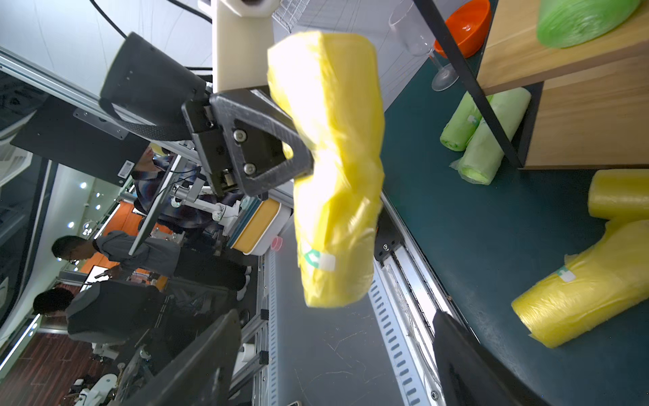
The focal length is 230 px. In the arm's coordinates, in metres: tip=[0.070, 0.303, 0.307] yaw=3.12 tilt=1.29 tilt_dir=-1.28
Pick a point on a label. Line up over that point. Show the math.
Label: pixel (566, 275)
Spot straight below the gripper: (525, 375)
Gap right in the picture ≈ 0.078 m
Gap up in the picture ≈ 0.071 m
Picture right, in the arm's axes = (cos(yaw), sin(yaw)) = (cos(3.12), sin(3.12)) = (-1.000, 0.022)
Picture up, in the arm's axes = (-sin(yaw), cos(yaw)) = (-0.022, -1.000)
Move = gap right × picture right + gap up × picture up = 0.078 × (-1.000, 0.022) + 0.071 × (-0.022, -1.000) = (-0.080, -0.069) m
Target = tip + move = (0.070, 0.303) + (-0.080, -0.069) = (-0.010, 0.234) m
Length of the move = √((-0.080)² + (-0.069)²) = 0.106 m
Lined up before the move (within 0.02 m)? 0.106 ≥ 0.02, so no
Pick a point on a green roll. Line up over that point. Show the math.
Green roll: pixel (573, 21)
Spot straight below the gripper: (525, 375)
Gap right in the picture ≈ 0.159 m
Gap up in the picture ≈ 0.176 m
Picture right, in the arm's axes = (cos(yaw), sin(yaw)) = (cos(3.12), sin(3.12)) = (-1.000, 0.022)
Picture up, in the arm's axes = (-sin(yaw), cos(yaw)) = (-0.022, -1.000)
Move = gap right × picture right + gap up × picture up = 0.159 × (-1.000, 0.022) + 0.176 × (-0.022, -1.000) = (-0.163, -0.173) m
Target = tip + move = (0.070, 0.303) + (-0.163, -0.173) = (-0.093, 0.130) m
Length of the move = √((-0.163)² + (-0.173)²) = 0.238 m
Lined up before the move (within 0.02 m)? 0.238 ≥ 0.02, so no
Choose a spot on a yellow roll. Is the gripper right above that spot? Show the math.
Yellow roll: pixel (586, 275)
Spot straight below the gripper: (525, 375)
Gap right in the picture ≈ 0.092 m
Gap up in the picture ≈ 0.066 m
Picture right, in the arm's axes = (cos(yaw), sin(yaw)) = (cos(3.12), sin(3.12)) = (-1.000, 0.022)
Picture up, in the arm's axes = (-sin(yaw), cos(yaw)) = (-0.022, -1.000)
Move = gap right × picture right + gap up × picture up = 0.092 × (-1.000, 0.022) + 0.066 × (-0.022, -1.000) = (-0.093, -0.064) m
Target = tip + move = (0.070, 0.303) + (-0.093, -0.064) = (-0.023, 0.239) m
Length of the move = √((-0.093)² + (-0.064)²) = 0.113 m
Lined up (within 0.02 m)? 0.113 ≥ 0.02, so no
